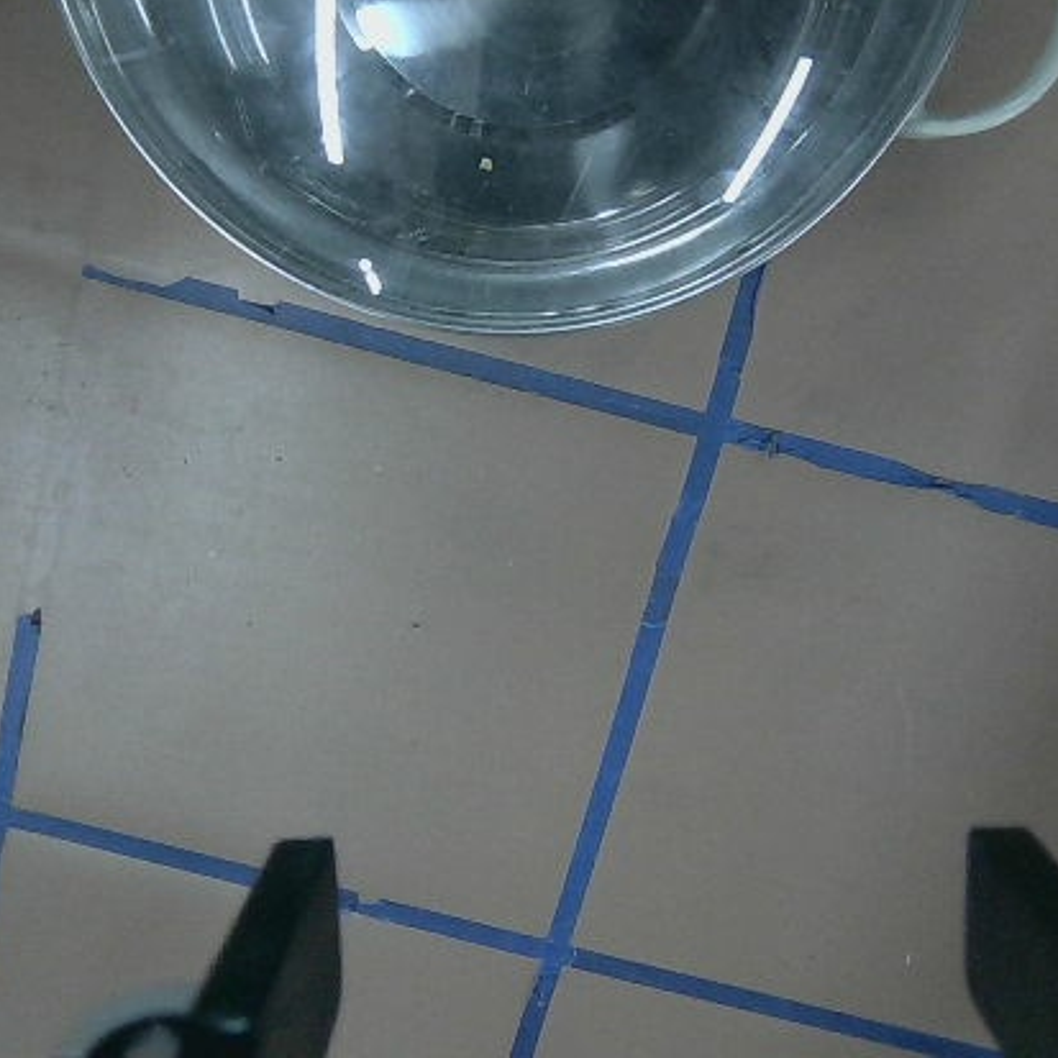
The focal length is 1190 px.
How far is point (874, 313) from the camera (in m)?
0.447
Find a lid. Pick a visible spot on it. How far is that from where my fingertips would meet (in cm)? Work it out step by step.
Where the fingertips would meet: pixel (646, 872), depth ≈ 16.0 cm
Lid: pixel (503, 111), depth ≈ 40.0 cm
Ahead = object depth - fingertip depth = 40.0 - 16.0 = 24.0 cm
Right of the fingertips ≈ -3.0 cm
Down from the fingertips ≈ -16.9 cm
Total distance = √(ahead² + right² + down²) = √(24.0² + (-3.0)² + (-16.9)²) = 29.5 cm
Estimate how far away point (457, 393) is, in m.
0.459
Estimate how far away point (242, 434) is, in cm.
46.5
